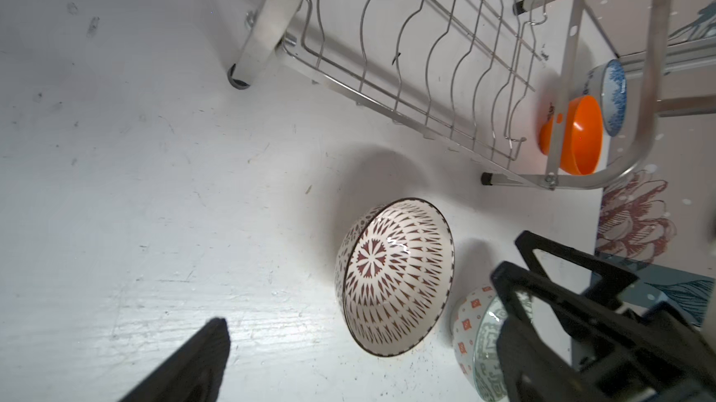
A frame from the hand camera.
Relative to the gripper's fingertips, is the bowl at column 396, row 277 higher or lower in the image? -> Higher.
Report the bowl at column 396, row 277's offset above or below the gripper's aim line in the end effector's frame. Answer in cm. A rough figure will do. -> Down by 12 cm.
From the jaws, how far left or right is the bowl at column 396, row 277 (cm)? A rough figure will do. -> Right by 4 cm.
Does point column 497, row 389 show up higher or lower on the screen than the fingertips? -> Lower.
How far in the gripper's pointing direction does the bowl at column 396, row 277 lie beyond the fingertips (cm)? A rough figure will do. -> ~13 cm.
